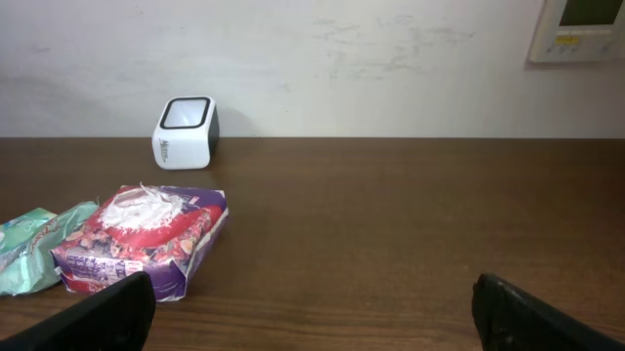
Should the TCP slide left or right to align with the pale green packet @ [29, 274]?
left
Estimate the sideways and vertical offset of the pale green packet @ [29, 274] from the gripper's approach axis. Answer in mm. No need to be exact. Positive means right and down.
-253, 128
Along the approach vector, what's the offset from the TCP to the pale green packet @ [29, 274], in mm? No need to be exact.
146
